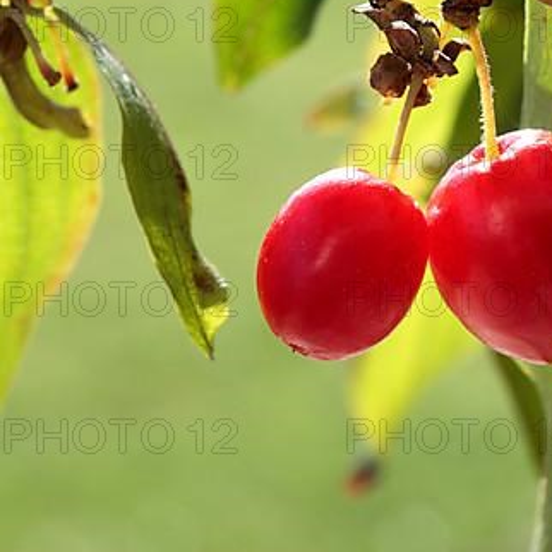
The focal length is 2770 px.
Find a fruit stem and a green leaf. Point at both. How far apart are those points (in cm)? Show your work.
Fruit stem: pixel (486, 96), depth ≈ 20.3 cm
Green leaf: pixel (162, 199), depth ≈ 20.2 cm
Gap in the image plane ≈ 2.5 cm
Depth gap = 20.3 − 20.2 = 0.1 cm
Straight-line distance = √(gap in the image plane² + depth gap²) = √(2.5² + 0.1²) = 2.5 cm
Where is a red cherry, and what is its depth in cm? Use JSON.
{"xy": [532, 247], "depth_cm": 19.7}
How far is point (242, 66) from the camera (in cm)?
23.9
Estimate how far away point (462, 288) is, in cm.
19.9
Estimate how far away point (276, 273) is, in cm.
20.2
